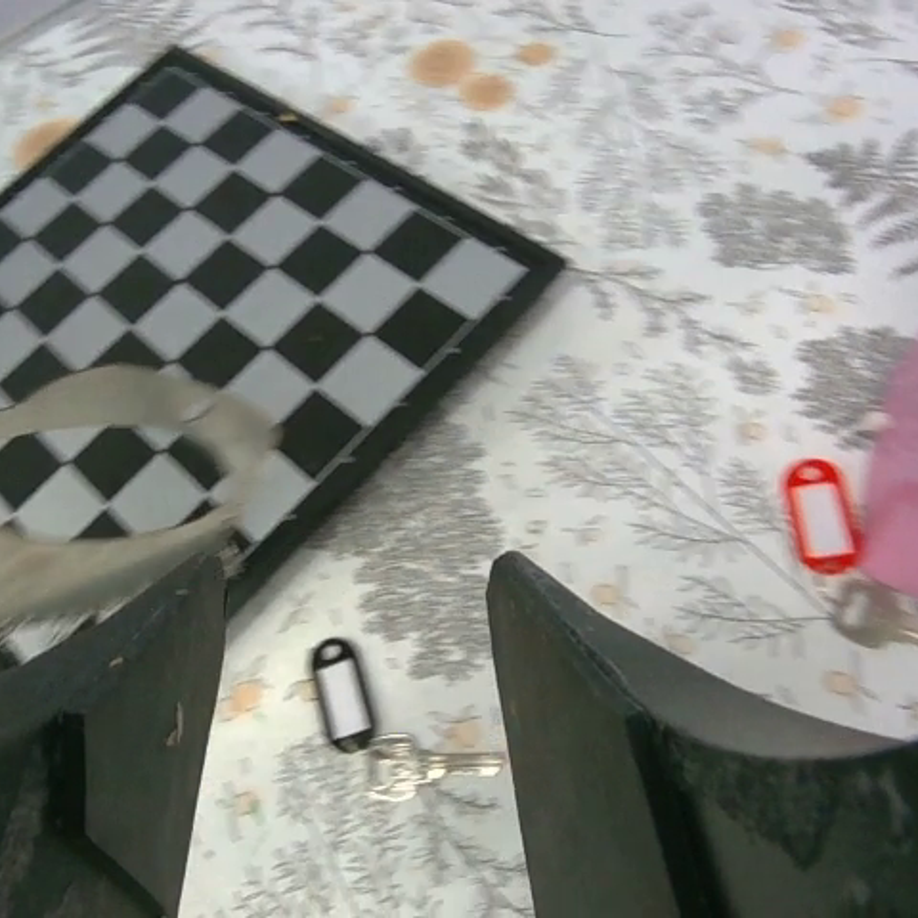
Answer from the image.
Someone behind the camera is looking at the thin metal key seen at [404, 765]. Which way should they turn their head to see the red tag seen at [827, 540], right or left? right
Reading this photo right to left, which comes first, the thin metal key seen at [404, 765] or the red tag seen at [827, 540]? the red tag
